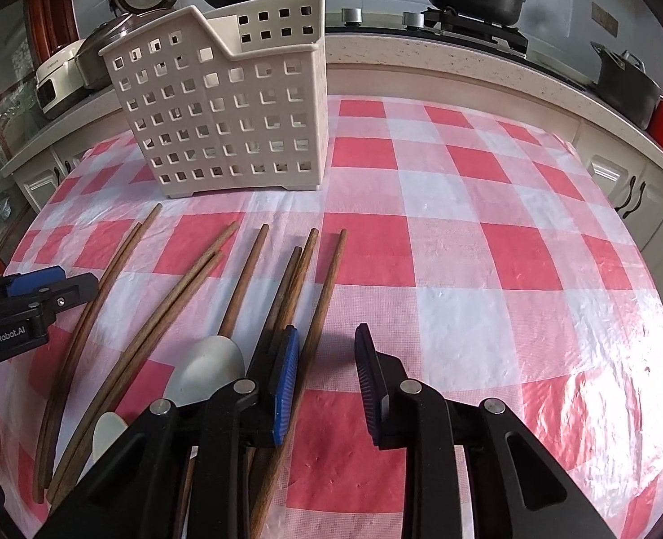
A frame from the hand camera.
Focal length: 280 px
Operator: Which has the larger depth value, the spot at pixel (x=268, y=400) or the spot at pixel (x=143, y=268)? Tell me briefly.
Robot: It's the spot at pixel (x=143, y=268).
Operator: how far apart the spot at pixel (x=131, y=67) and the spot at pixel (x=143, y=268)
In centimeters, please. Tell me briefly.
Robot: Approximately 14 cm.
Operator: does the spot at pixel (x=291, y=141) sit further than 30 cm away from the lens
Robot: nope
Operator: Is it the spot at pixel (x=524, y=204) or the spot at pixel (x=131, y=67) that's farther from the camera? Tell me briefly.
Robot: The spot at pixel (x=524, y=204), it's more distant.
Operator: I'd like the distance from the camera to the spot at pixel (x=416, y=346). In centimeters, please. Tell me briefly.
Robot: 13 cm.
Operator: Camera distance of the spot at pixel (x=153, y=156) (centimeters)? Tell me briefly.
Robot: About 17 cm.
